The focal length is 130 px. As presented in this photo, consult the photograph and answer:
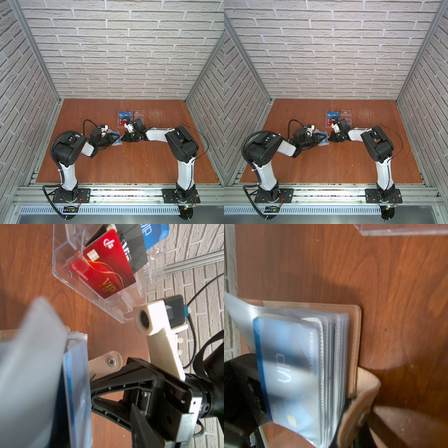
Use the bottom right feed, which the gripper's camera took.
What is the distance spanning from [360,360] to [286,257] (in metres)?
0.146

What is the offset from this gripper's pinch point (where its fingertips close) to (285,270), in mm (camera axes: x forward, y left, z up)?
(68, 74, 124)

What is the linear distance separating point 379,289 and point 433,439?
0.251 ft

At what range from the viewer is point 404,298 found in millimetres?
59

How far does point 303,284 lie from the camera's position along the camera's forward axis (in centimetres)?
13.3

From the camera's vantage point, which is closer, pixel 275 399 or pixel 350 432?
pixel 350 432

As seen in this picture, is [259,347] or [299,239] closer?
[259,347]

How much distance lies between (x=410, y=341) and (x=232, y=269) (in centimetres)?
61.3

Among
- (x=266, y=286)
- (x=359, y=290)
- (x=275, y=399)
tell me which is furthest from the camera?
(x=266, y=286)

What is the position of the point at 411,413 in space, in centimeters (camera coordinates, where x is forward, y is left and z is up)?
(6.3, -4.0, -3.9)

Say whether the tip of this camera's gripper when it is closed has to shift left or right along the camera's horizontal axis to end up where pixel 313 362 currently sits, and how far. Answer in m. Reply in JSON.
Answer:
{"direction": "left", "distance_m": 0.027}

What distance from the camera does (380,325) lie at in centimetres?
7.1

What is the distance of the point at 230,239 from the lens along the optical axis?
0.452m

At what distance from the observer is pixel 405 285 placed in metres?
0.058

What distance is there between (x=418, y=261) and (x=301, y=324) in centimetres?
6.8

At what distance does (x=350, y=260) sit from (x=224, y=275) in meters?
0.564

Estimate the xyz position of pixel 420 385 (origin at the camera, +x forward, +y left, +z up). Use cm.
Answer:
(5.8, -4.2, -2.3)

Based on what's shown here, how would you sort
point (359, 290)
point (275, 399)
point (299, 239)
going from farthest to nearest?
point (299, 239)
point (275, 399)
point (359, 290)

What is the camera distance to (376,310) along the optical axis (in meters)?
0.072

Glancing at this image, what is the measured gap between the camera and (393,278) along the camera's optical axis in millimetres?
62

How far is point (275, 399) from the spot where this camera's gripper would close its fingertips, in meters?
0.060

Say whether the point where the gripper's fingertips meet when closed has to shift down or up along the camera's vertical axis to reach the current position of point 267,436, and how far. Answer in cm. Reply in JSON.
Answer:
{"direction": "down", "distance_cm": 16.9}

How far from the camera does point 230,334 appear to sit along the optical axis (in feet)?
1.782

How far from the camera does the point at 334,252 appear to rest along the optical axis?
9.4 centimetres

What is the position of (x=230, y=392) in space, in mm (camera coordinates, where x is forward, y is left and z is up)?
(149, 108, -55)

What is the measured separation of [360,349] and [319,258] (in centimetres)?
8.0

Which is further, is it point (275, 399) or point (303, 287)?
point (303, 287)
